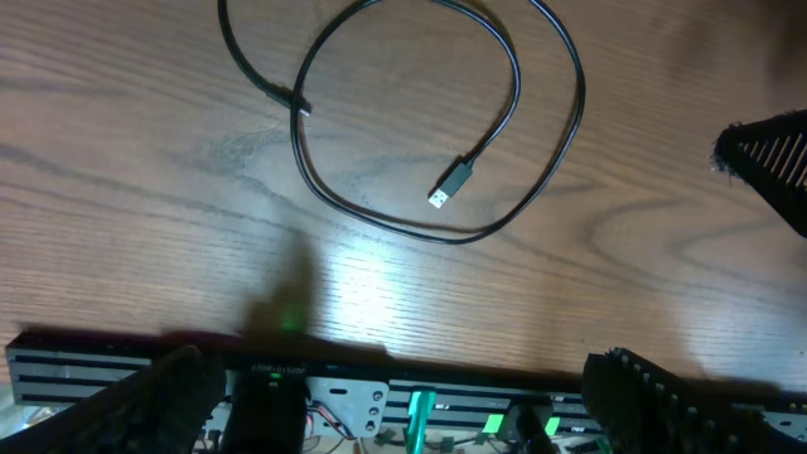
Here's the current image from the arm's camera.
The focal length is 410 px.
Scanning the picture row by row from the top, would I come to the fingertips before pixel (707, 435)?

Yes

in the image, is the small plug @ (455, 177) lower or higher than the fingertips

Higher

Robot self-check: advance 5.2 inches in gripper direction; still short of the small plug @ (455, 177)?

Yes

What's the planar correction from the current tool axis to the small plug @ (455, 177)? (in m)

Right by 0.039 metres, then down by 0.032 metres

